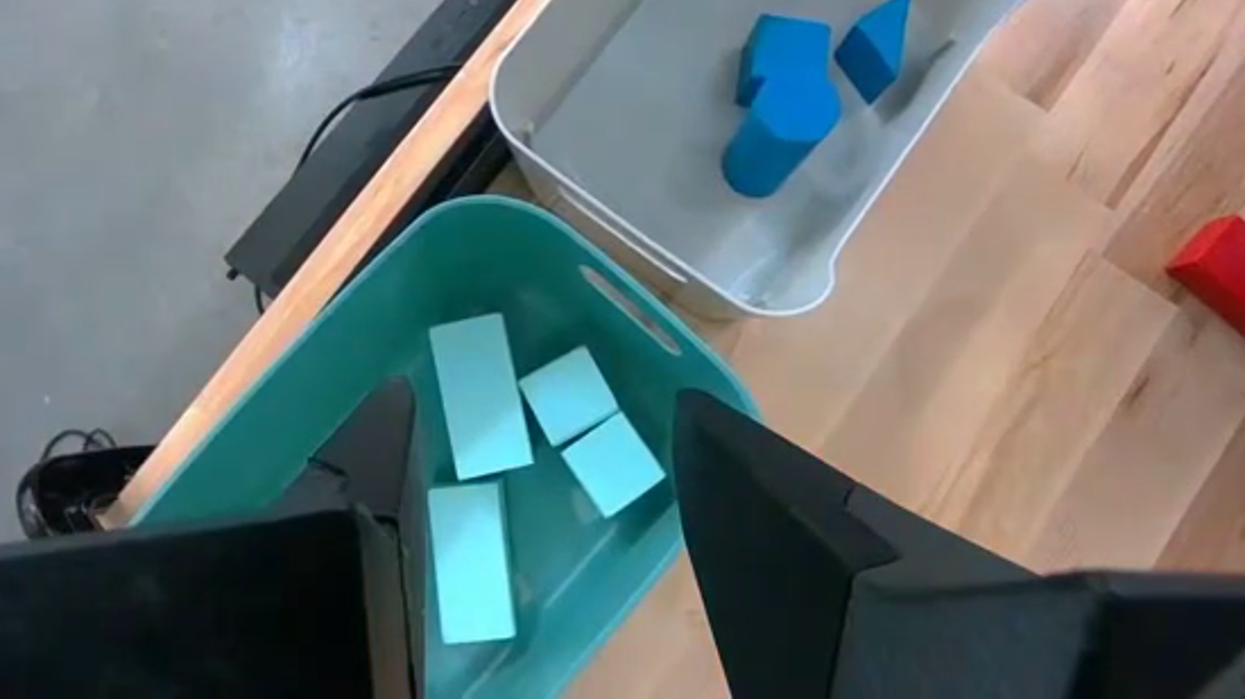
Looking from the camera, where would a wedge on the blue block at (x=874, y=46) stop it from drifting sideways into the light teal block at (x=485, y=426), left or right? Left.
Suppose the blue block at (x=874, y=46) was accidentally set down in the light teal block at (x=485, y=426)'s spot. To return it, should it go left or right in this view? Right.
